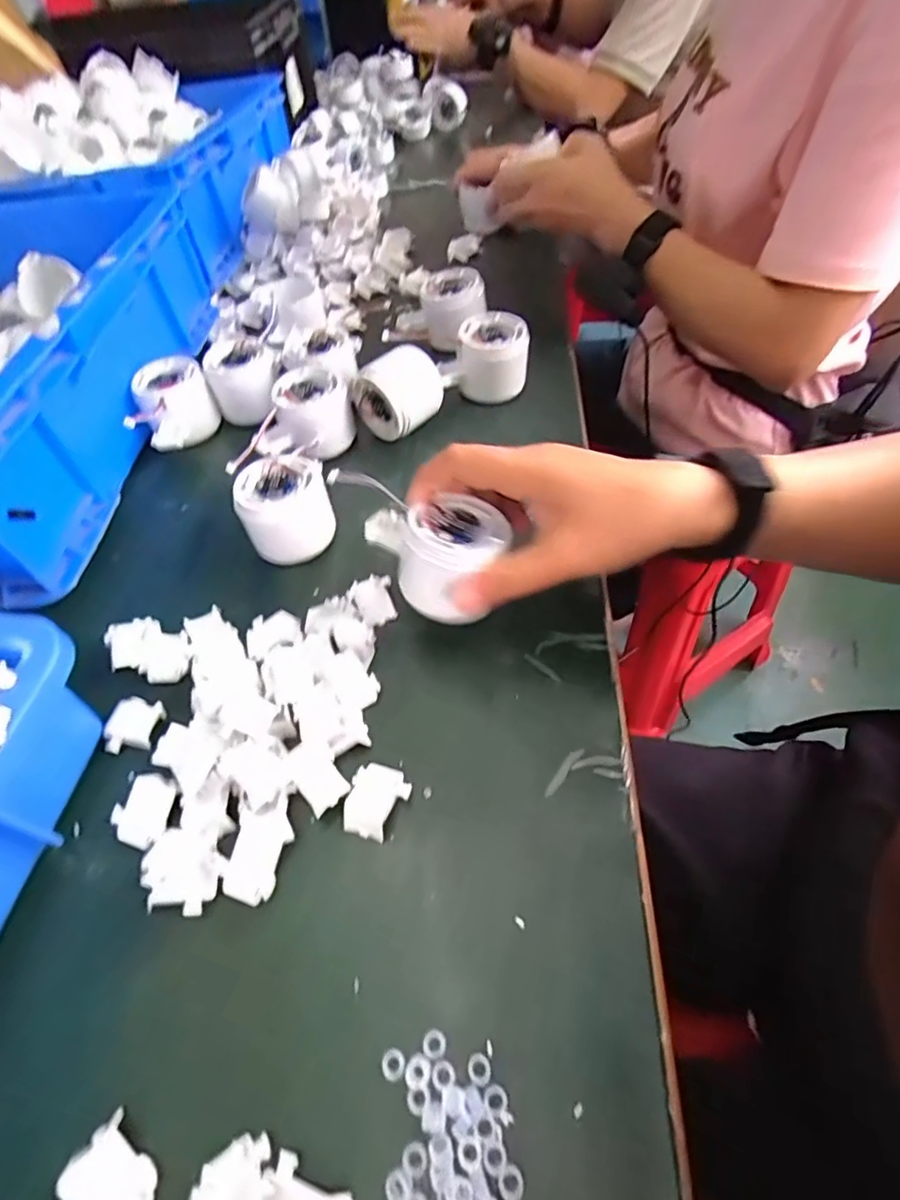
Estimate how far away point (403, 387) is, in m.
0.430
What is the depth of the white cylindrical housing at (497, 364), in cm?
48.3
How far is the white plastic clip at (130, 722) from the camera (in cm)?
32.8
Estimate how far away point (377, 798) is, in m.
0.287
